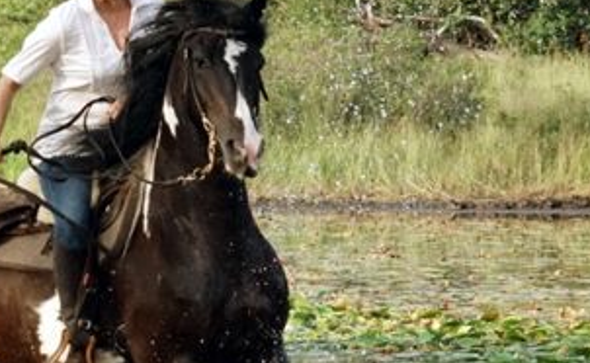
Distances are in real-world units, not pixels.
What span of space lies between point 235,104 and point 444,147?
44520 millimetres

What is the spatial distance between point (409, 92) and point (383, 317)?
29.9 metres

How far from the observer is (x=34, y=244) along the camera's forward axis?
65.7 feet

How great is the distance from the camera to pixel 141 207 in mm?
18867

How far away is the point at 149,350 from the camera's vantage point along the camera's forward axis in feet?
61.2

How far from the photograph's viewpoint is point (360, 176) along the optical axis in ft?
203

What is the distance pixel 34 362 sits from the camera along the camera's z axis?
2001cm

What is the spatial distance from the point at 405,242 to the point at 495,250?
2802 millimetres

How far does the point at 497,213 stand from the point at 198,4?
39331mm

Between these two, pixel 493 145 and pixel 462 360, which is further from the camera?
pixel 493 145

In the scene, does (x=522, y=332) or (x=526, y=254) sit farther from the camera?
(x=526, y=254)

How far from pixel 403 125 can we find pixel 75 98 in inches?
1700

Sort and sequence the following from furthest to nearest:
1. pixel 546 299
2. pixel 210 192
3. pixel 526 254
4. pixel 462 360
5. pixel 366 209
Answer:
pixel 366 209, pixel 526 254, pixel 546 299, pixel 462 360, pixel 210 192

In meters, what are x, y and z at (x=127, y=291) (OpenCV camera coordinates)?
(-0.61, 0.40, 18.83)

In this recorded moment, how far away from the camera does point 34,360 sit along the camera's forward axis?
787 inches

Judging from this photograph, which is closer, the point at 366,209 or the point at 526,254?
the point at 526,254

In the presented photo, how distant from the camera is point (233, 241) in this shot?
18343 mm

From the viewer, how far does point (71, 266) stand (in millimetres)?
19140

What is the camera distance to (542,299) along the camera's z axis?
36.7 metres

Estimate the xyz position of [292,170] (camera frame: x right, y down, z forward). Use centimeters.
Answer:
(-4, -13, 6330)

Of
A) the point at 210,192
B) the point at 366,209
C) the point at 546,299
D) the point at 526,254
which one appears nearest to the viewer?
the point at 210,192

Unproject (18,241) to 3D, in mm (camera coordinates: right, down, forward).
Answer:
(-1074, 231, 20181)

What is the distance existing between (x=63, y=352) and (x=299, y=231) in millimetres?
34002
